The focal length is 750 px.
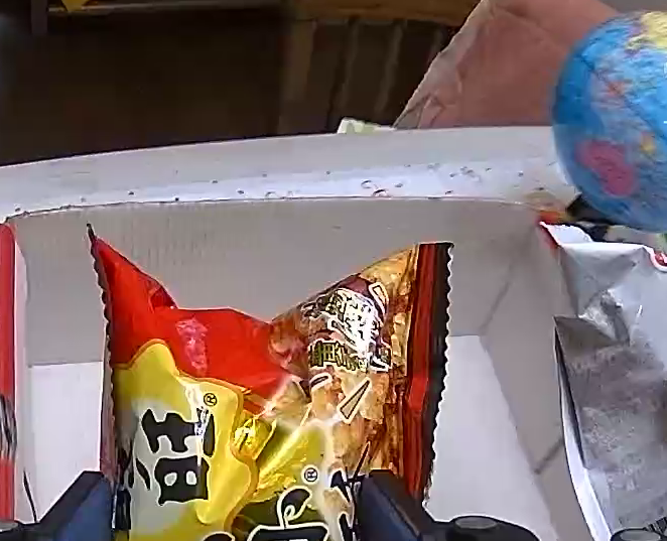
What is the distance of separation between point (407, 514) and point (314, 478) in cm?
3.2

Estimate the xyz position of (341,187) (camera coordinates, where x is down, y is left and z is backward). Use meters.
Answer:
(-0.060, -0.006, -0.549)

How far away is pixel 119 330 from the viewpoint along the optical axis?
5.84 inches

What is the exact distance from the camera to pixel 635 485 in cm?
20.5

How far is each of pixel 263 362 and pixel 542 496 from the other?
0.994 ft

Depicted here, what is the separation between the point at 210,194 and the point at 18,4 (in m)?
1.95

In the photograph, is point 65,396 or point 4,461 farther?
point 65,396

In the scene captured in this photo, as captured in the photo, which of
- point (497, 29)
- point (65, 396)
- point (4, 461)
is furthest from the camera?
point (497, 29)

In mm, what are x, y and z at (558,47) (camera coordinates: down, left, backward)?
(-269, -278, -863)

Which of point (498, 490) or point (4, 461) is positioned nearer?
point (4, 461)

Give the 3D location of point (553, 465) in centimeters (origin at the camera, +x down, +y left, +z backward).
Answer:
(10.6, -12.4, -39.7)

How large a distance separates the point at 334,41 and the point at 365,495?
0.86 metres

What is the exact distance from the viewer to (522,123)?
917 millimetres

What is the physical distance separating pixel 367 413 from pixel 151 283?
0.05 metres

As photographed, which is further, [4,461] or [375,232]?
[375,232]

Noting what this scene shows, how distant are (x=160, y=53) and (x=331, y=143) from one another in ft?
5.18

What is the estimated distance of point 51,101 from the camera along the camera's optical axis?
1785mm

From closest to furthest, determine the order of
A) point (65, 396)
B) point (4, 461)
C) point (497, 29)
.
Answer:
1. point (4, 461)
2. point (65, 396)
3. point (497, 29)

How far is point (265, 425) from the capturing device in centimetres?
14.8

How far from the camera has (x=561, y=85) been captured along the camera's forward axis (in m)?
0.44

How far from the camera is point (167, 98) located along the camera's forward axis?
6.139 feet

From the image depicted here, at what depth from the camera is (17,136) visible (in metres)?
1.68

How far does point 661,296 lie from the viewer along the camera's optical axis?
196 millimetres
